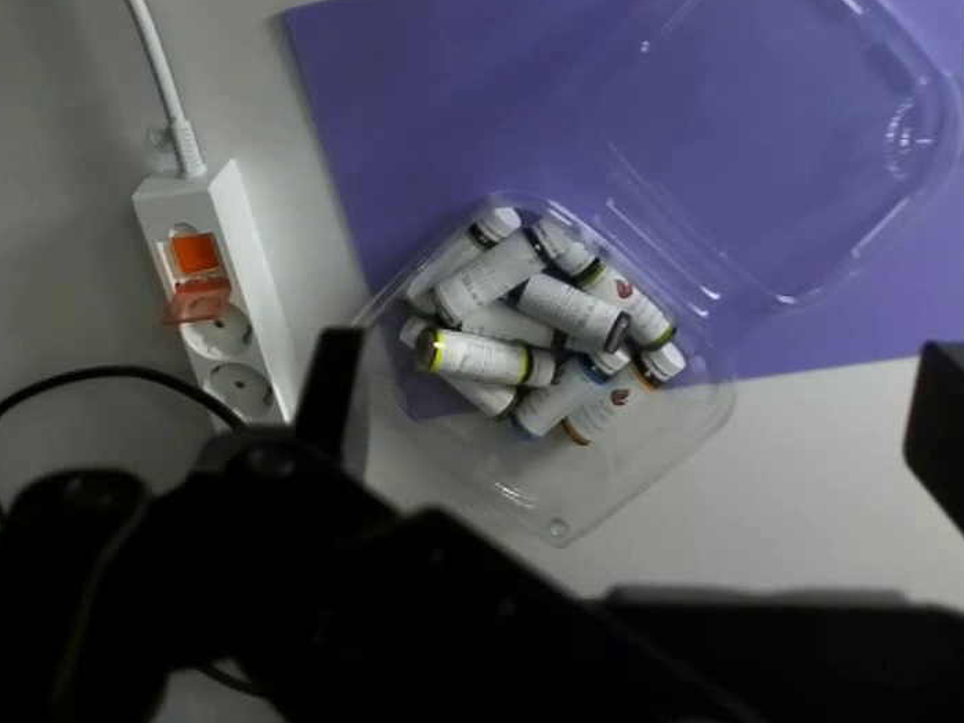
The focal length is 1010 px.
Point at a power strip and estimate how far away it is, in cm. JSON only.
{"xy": [190, 206], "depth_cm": 53.2}
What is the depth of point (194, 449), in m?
0.657
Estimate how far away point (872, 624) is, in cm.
9.5
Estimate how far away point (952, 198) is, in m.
0.530
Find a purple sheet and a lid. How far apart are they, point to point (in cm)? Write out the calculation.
Purple sheet: at (423, 47), depth ≈ 52.1 cm
Lid: at (766, 107), depth ≈ 51.7 cm
Offset across the image ≈ 17.8 cm
Depth offset = 52.1 − 51.7 = 0.4 cm
Straight-line distance = √(offset across the image² + depth offset²) = √(17.8² + 0.4²) = 17.8 cm
